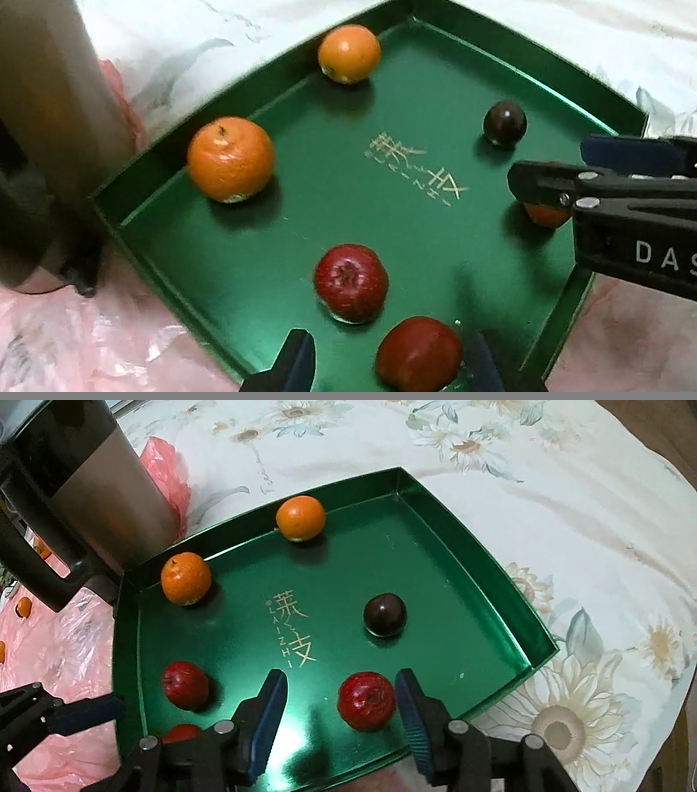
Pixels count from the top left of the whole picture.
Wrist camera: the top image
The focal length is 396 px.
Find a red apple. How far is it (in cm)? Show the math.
Location: (419, 363)
Endpoints: (390, 387), (449, 328)
Span in pixels = sqrt((449 - 390)**2 + (387 - 328)**2) = 83 px
True span ~ 3.3 cm
Distance = focal length * true span / span in pixels = 396 * 3.3 / 83 = 15.7 cm
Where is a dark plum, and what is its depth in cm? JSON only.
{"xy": [505, 123], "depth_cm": 22.7}
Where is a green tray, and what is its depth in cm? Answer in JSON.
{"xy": [529, 75], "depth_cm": 28.8}
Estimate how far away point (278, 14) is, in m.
0.28
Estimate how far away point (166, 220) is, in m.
0.19
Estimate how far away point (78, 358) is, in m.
0.15
